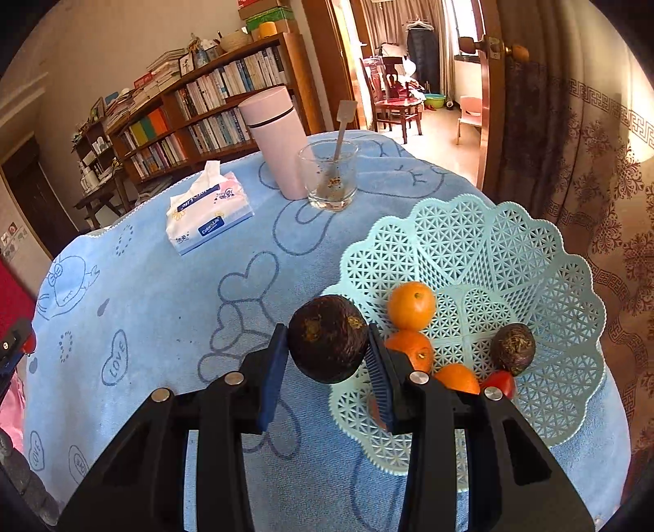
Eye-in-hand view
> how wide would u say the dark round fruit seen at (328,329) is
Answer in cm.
approximately 3.7 cm
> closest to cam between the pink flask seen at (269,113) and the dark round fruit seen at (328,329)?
the dark round fruit
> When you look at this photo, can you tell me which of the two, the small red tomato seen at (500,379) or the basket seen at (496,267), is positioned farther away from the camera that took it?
the basket
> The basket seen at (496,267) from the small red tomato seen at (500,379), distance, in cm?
approximately 10.3 cm
